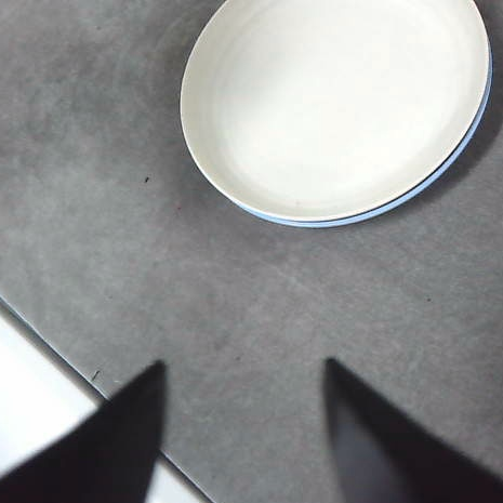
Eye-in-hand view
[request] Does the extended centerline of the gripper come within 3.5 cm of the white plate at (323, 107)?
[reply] no
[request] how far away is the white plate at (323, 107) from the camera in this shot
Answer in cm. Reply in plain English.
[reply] 34.8 cm or so.
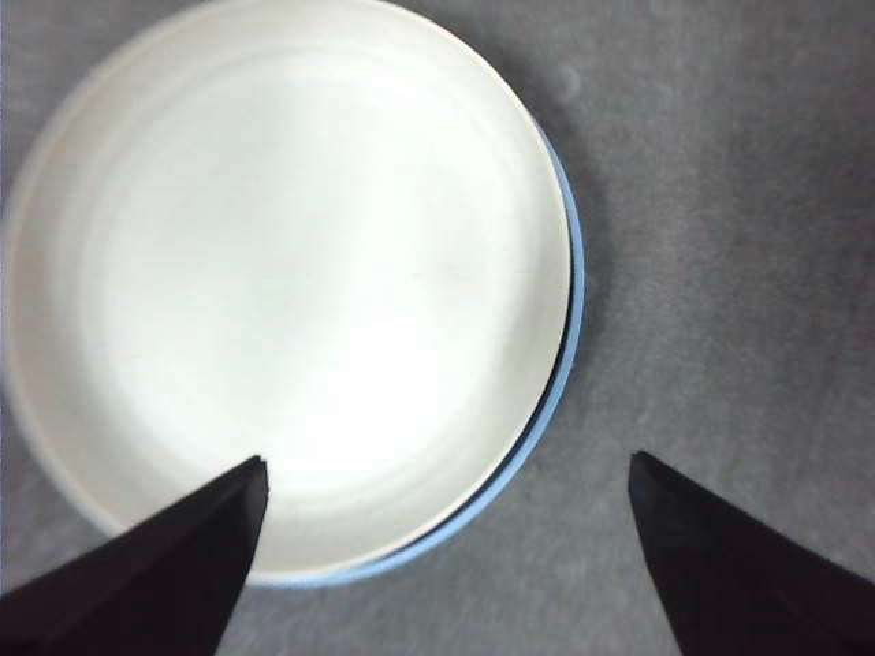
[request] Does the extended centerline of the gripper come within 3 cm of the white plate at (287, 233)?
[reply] no
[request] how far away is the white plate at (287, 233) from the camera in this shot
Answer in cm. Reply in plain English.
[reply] 24.7 cm or so.
